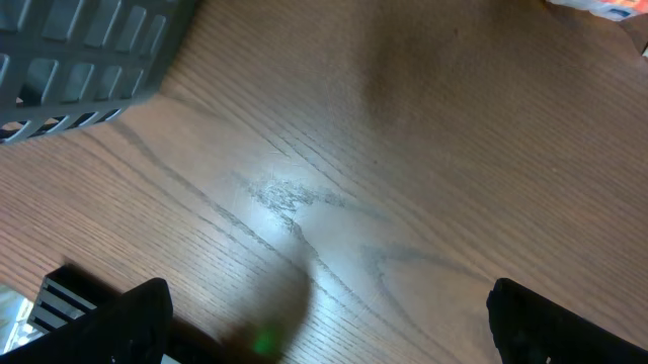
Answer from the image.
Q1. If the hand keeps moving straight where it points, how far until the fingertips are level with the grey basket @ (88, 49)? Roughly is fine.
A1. Approximately 4 inches

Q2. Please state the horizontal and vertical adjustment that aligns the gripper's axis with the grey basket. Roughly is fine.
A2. Left by 5 inches; up by 2 inches

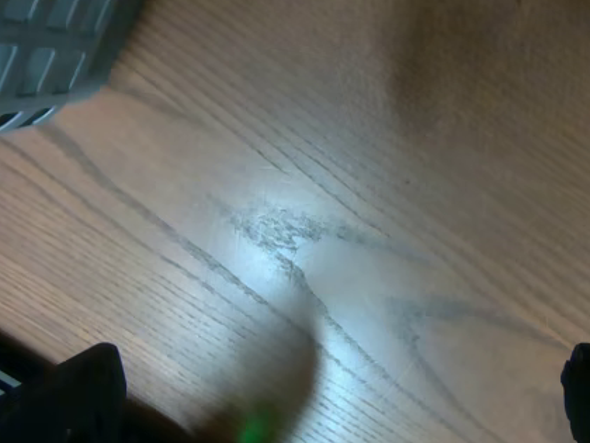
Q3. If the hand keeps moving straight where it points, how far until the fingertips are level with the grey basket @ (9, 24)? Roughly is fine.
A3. Approximately 4 inches

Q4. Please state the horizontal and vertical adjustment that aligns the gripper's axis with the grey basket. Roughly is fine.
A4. Left by 5 inches; up by 2 inches

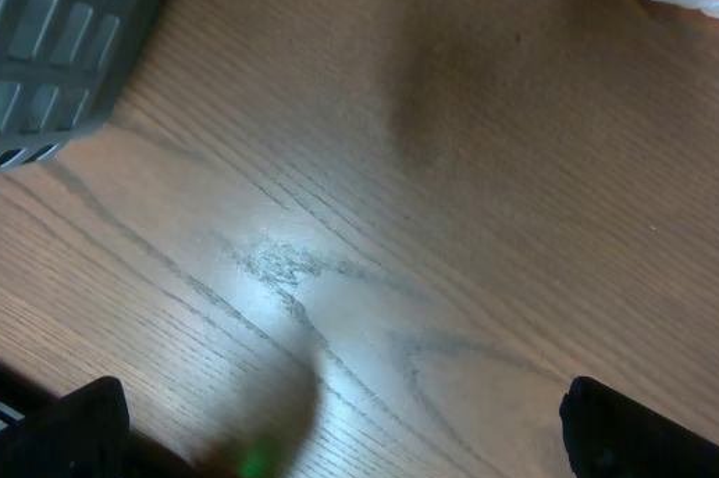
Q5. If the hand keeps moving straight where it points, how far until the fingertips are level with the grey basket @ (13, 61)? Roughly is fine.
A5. Approximately 4 inches

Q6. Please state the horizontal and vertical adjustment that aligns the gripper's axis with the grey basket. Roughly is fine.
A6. Left by 4 inches; up by 2 inches

